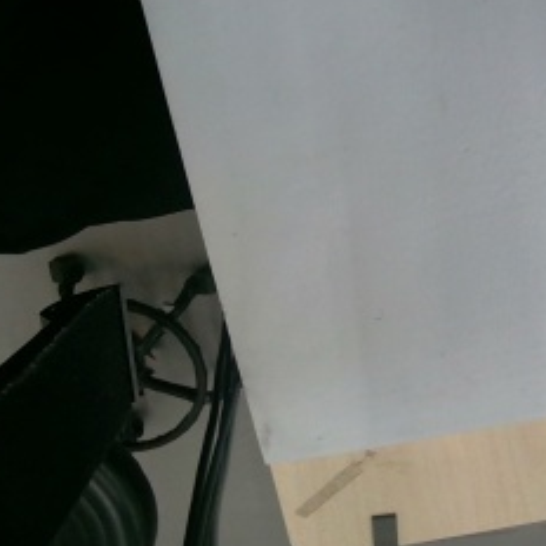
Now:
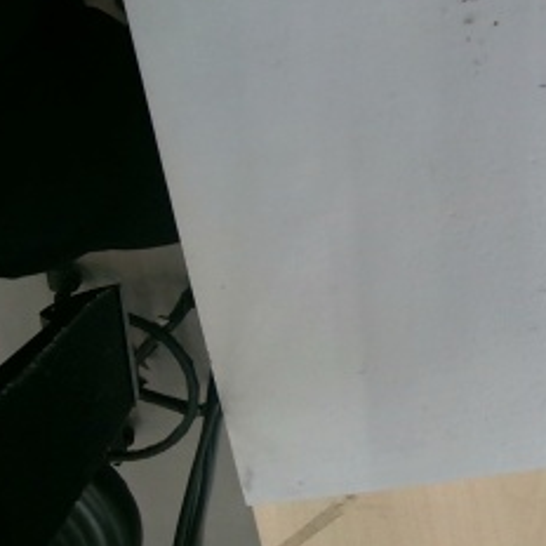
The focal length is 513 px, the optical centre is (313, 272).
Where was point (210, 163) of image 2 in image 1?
[218, 105]
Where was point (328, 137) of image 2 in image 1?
[336, 73]
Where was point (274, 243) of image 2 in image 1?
[285, 187]
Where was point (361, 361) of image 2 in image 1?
[377, 307]
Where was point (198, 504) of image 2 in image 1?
[218, 459]
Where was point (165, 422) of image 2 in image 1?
[174, 410]
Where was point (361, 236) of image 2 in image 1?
[373, 176]
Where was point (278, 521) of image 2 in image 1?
[298, 481]
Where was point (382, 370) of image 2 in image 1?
[399, 316]
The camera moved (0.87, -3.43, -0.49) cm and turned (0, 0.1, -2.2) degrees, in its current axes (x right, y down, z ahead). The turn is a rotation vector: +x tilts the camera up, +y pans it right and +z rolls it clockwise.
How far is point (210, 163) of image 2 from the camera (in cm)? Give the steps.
In image 1: (218, 105)
Lens distortion: small
With the camera's turn undone = (218, 105) rotated by (0, -0.1, 2.2) degrees = (224, 101)
Shift in y = 101 - 163 = -62 px
Pixels from centre = 101 - 272 = -171 px
Depth = (focal length · move down - pixels from centre · move ahead) / shift = (513 · (-3.43) - (-171) · (-0.49)) / (-62) = (-1759.59 - 83.79) / (-62) = -1843.38 / (-62) = 29.7 cm
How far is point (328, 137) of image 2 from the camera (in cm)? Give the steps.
In image 1: (336, 73)
Lens distortion: small
With the camera's turn undone = (336, 73) rotated by (0, -0.1, 2.2) degrees = (343, 74)
Shift in y = 74 - 137 = -63 px
Pixels from centre = 74 - 272 = -198 px
Depth = (focal length · move down - pixels from centre · move ahead) / shift = (513 · (-3.43) - (-198) · (-0.49)) / (-63) = (-1759.59 - 97.02) / (-63) = -1856.61 / (-63) = 29.5 cm
